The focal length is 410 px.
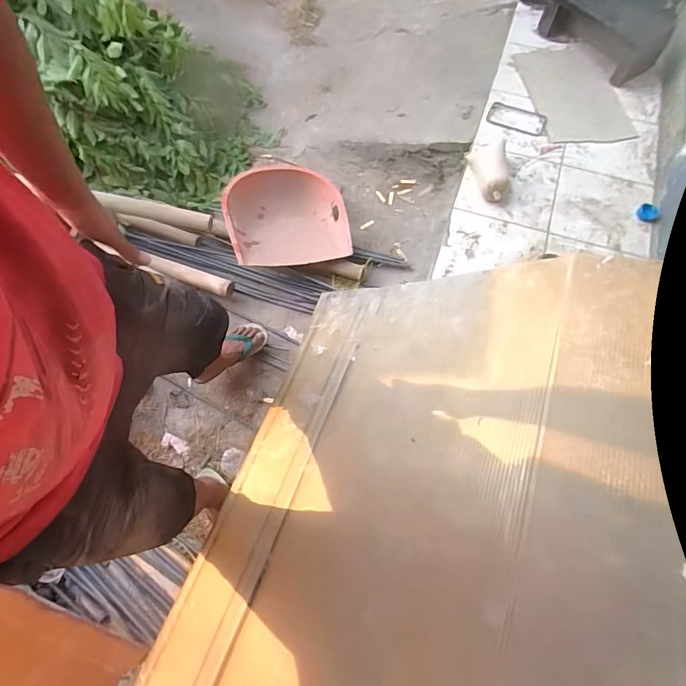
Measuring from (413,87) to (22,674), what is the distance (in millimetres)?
2180

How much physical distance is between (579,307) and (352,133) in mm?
1351

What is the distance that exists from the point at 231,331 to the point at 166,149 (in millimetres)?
852

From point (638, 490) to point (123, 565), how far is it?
1212 millimetres

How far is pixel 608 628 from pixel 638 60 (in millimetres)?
2010

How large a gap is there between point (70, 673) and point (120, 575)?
10.29 inches

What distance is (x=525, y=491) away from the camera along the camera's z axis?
0.540 meters

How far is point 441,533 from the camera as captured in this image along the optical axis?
56.9 cm

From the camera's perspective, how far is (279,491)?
81.0cm

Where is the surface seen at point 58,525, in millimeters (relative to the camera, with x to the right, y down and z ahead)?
(-312, 200, 452)

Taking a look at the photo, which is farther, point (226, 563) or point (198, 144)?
point (198, 144)

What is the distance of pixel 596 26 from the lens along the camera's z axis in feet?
5.464

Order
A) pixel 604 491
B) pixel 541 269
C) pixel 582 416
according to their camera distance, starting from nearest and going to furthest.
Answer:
pixel 604 491
pixel 582 416
pixel 541 269

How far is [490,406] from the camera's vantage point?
0.629 m

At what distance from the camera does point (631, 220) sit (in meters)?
1.323

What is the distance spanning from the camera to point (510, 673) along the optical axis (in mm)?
457

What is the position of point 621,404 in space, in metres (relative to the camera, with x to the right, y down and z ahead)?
(0.372, 0.082, 0.552)

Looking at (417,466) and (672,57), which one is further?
(672,57)

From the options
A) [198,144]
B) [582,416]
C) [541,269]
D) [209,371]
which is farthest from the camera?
[198,144]

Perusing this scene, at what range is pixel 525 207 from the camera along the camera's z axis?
53.70 inches

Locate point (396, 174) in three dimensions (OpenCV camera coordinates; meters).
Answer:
(0.213, -0.676, 1.660)

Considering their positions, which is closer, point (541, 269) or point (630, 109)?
point (541, 269)

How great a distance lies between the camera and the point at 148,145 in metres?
1.595
